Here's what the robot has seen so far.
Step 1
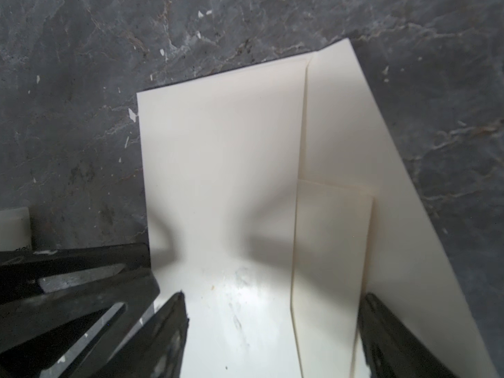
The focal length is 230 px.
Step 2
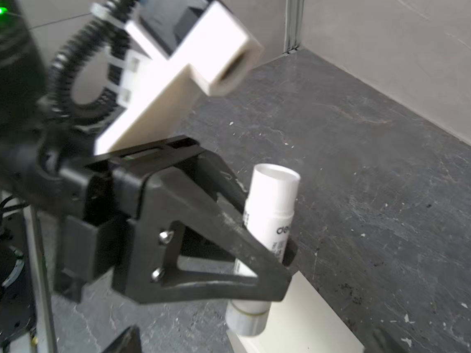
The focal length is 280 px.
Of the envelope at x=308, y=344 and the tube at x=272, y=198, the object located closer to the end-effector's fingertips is the tube.
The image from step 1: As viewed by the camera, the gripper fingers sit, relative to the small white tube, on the right.
